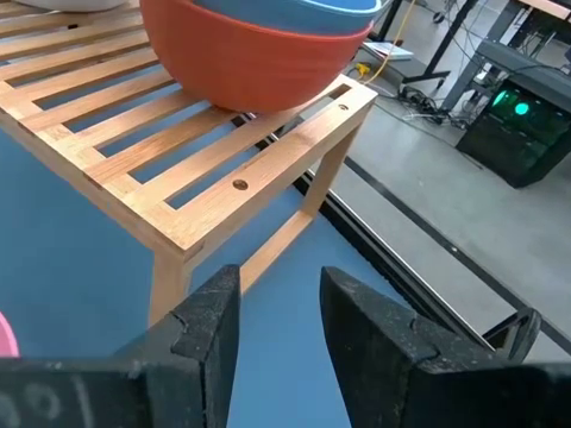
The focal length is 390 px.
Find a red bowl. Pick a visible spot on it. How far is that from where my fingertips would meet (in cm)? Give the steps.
Where the fingertips would meet: at (280, 283), depth ~ 10.9 cm
Red bowl: at (255, 67), depth ~ 21.4 cm
Ahead = object depth - fingertip depth = 21.4 - 10.9 = 10.5 cm
Right of the fingertips ~ -0.4 cm
Down from the fingertips ~ -10.1 cm
Distance = sqrt(ahead**2 + right**2 + down**2) = sqrt(10.5**2 + (-0.4)**2 + (-10.1)**2) = 14.6 cm
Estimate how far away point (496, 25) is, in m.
2.523
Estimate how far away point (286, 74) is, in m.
0.220
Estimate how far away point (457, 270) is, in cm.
178.7
